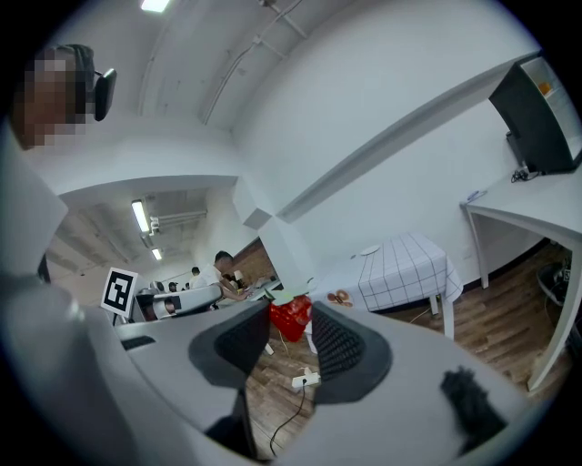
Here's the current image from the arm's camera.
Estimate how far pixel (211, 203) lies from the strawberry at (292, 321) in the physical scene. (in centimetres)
Roughly 327.7 cm in a straight line.
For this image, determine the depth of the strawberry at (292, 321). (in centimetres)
10.1 cm or so.
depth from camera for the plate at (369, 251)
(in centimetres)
The depth is 91.4 cm.
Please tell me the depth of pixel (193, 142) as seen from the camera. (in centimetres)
About 130.6 cm.
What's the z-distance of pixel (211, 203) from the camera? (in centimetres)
275.0 cm from the camera.
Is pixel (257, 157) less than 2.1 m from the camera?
Yes.
